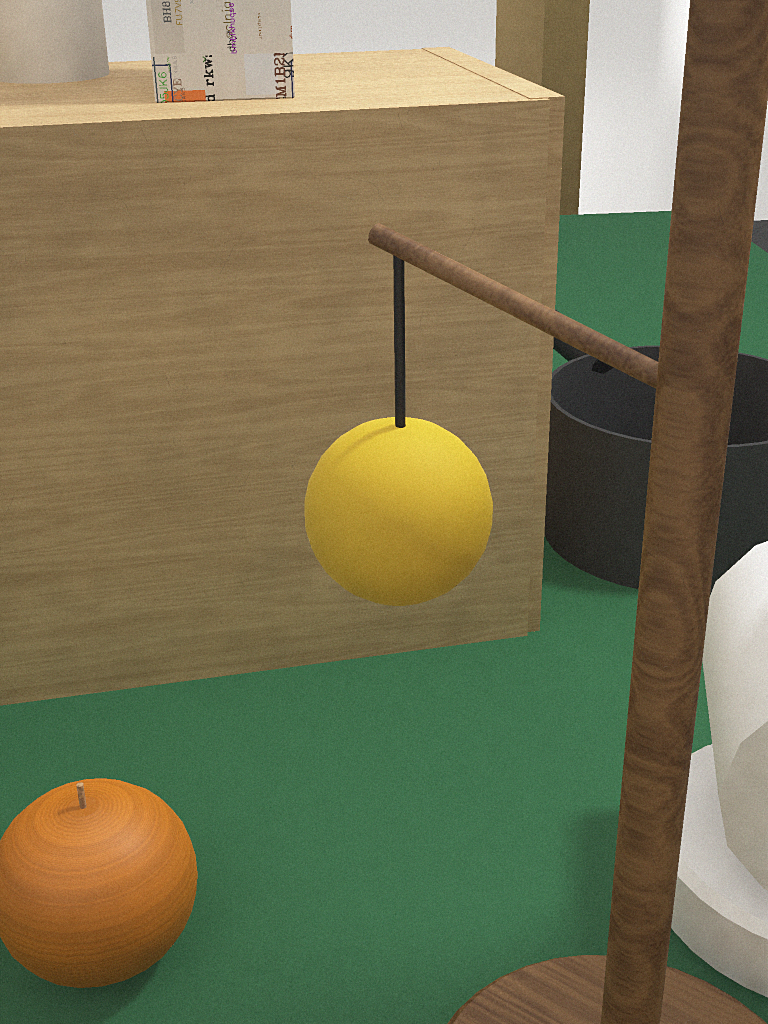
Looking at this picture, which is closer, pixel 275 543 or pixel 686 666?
pixel 686 666

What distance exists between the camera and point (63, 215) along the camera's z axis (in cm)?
54.5

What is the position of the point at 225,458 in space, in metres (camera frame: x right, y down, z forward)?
(-0.077, -0.026, 0.611)

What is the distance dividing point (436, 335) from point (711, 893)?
0.927ft

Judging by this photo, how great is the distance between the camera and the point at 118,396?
0.586 metres

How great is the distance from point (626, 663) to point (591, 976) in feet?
0.765

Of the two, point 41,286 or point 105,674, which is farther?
point 105,674

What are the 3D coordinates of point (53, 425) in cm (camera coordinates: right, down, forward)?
(-15.4, -4.0, 58.5)

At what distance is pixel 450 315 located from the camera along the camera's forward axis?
604 mm

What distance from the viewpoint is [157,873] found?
0.455 metres

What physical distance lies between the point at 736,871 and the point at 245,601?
281 millimetres

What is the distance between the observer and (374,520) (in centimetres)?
35.1

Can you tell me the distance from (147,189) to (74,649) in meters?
0.236

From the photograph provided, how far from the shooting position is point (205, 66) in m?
0.571

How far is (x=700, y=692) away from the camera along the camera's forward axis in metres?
0.645

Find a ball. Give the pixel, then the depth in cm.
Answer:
(398, 511), 35.1 cm

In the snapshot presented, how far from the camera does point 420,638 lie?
681 mm

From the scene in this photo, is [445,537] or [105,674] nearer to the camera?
[445,537]
